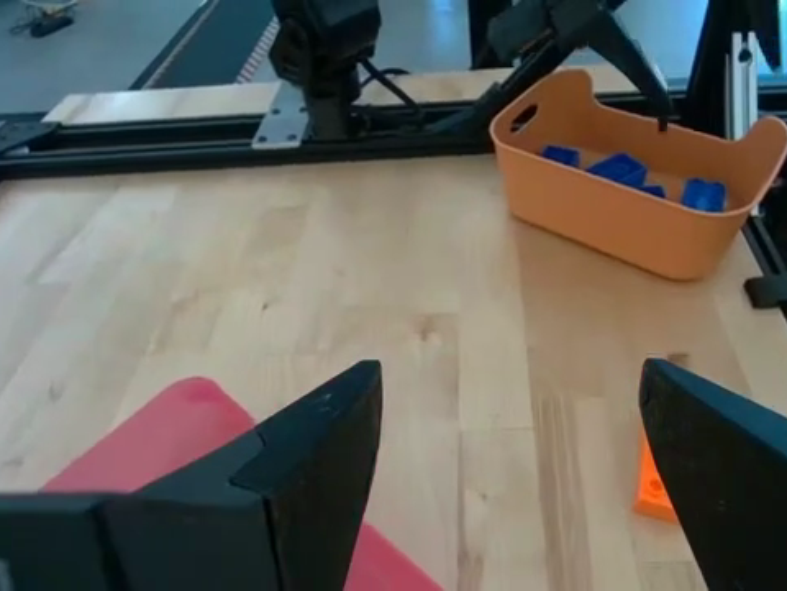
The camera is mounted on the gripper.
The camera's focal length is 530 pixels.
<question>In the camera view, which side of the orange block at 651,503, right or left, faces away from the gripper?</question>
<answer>Right.</answer>
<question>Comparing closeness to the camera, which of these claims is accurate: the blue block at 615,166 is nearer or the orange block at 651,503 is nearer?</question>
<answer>The orange block is nearer.</answer>
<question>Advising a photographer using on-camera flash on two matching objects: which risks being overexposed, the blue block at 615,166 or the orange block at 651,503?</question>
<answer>The orange block.</answer>
